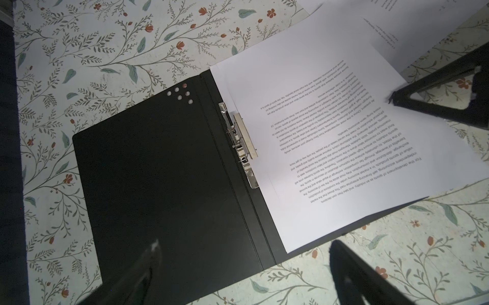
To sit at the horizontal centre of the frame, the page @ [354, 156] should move left.
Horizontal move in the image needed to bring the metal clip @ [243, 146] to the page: right.
